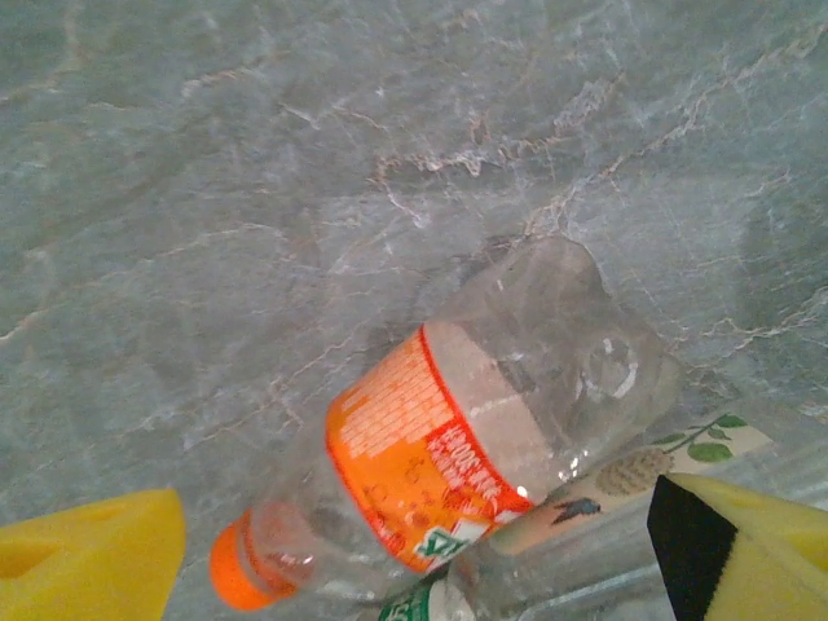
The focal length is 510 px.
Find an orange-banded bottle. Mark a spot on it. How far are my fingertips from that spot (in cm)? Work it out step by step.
Where the fingertips would meet: pixel (414, 500), depth: about 9.4 cm
Orange-banded bottle: pixel (533, 375), depth: about 11.7 cm
Forward = object depth - fingertip depth = 11.7 - 9.4 = 2.3 cm
Right of the fingertips: about 2.8 cm
Down from the fingertips: about -2.0 cm
Straight-line distance = sqrt(forward^2 + right^2 + down^2) = sqrt(2.3^2 + 2.8^2 + (-2.0)^2) = 4.1 cm
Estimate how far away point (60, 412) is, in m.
0.208
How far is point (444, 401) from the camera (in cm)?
12.4
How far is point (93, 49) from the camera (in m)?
0.192
